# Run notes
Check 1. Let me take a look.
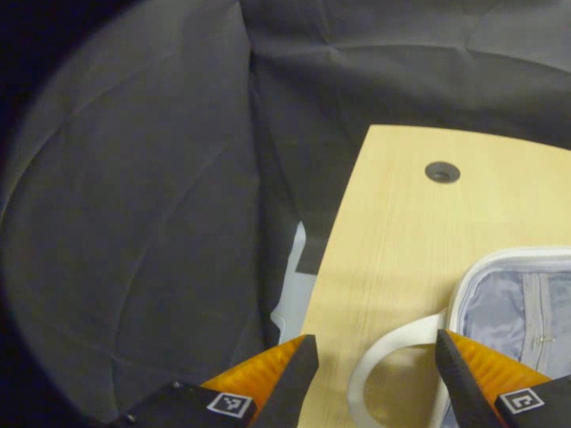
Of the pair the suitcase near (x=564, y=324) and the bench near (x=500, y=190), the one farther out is the bench.
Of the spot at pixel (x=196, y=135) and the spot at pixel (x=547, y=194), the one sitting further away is the spot at pixel (x=196, y=135).
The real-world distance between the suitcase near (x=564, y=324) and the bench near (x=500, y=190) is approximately 316 mm.
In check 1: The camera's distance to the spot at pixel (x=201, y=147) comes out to 715 mm.
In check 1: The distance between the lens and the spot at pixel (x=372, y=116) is 739 mm.
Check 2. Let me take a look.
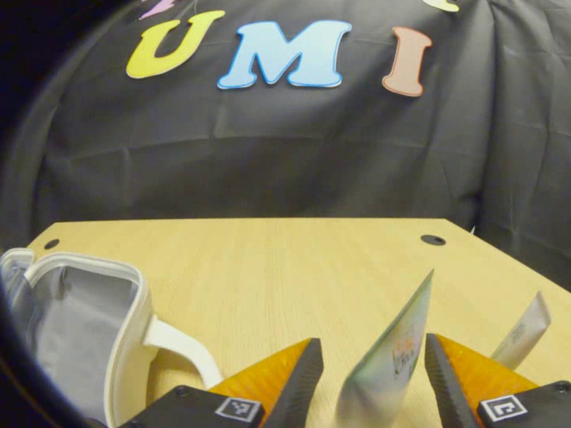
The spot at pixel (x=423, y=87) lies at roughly 671 mm from the camera.
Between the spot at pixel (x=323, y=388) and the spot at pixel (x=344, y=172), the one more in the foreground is the spot at pixel (x=323, y=388).
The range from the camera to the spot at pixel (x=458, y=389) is 56 mm.
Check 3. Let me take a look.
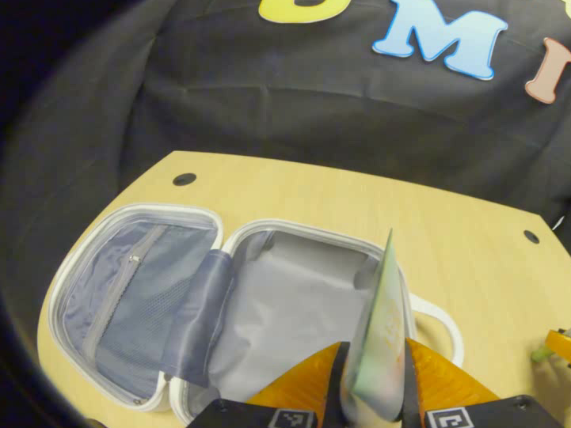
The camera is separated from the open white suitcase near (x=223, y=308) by 307 mm.
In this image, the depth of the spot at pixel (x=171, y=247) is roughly 387 mm.
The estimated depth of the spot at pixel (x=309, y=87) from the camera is 786 mm.
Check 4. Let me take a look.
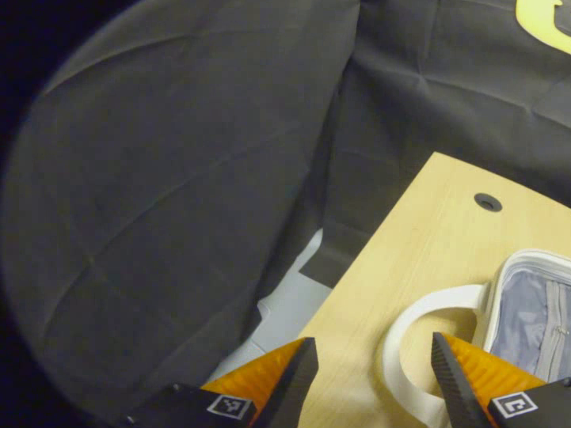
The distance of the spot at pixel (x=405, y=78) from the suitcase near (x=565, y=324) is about 986 mm.
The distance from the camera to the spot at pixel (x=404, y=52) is 698 mm.
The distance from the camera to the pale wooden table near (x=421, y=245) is 339 mm.
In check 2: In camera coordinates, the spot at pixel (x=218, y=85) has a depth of 746 mm.
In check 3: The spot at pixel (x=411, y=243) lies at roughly 489 mm from the camera.
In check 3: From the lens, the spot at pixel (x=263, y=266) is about 400 mm away.
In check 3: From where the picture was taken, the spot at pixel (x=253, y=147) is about 996 mm away.
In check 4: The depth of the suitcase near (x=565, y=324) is 125 mm.
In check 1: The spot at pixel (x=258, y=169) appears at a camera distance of 1001 mm.
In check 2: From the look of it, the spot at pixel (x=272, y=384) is 82 mm from the camera.
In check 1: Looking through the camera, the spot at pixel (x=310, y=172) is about 1089 mm away.
